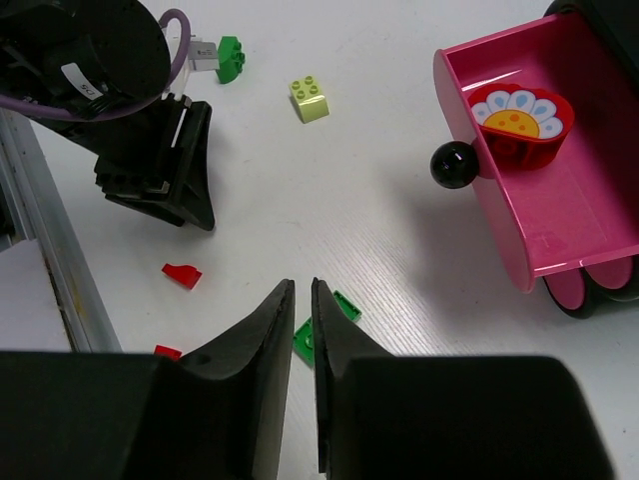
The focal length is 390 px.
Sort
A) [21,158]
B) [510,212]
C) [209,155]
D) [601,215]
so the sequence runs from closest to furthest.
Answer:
1. [510,212]
2. [601,215]
3. [209,155]
4. [21,158]

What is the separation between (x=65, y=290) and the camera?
405mm

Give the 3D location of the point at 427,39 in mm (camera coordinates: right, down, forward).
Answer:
(135, -258, 486)

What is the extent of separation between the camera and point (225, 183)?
0.43m

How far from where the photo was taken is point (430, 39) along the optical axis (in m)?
0.49

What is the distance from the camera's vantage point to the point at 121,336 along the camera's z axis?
0.38 m

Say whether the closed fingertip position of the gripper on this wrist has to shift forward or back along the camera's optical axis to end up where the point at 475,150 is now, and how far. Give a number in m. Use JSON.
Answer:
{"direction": "forward", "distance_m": 0.100}

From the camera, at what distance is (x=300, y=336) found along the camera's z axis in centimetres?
35.0

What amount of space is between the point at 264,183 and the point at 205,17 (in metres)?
0.30

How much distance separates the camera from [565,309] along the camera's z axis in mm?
329

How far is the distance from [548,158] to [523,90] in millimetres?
47

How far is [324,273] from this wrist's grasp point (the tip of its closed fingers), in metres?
0.23

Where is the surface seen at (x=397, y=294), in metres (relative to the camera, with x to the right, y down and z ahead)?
(0.073, 0.045, 0.364)

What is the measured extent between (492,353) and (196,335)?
269mm

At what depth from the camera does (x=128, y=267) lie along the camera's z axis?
40.6cm

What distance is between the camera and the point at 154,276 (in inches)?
15.68

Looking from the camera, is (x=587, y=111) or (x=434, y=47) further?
(x=434, y=47)

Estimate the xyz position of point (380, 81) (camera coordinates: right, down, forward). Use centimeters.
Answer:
(7.3, -19.7, 46.7)

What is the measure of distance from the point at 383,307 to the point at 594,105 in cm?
21.9

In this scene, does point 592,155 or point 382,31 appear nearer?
point 592,155

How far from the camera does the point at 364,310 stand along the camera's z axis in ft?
1.19

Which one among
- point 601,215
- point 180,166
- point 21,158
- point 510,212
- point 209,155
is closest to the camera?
point 510,212

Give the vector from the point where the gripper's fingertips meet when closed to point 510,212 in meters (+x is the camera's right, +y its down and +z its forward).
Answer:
(0.112, -0.035, 0.065)

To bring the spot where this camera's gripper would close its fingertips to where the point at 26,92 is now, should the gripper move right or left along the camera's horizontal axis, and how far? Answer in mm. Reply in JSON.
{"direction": "left", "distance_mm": 176}

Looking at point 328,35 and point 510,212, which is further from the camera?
point 328,35

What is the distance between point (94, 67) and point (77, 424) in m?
0.24

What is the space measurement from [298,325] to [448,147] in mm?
204
